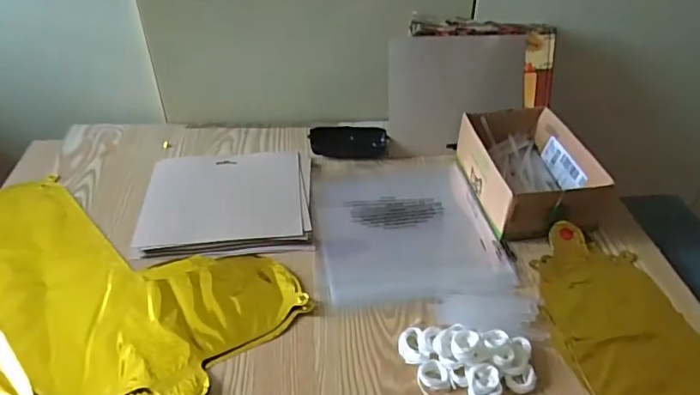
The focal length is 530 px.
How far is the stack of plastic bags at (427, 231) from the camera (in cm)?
64.5
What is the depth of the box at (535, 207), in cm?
67.8
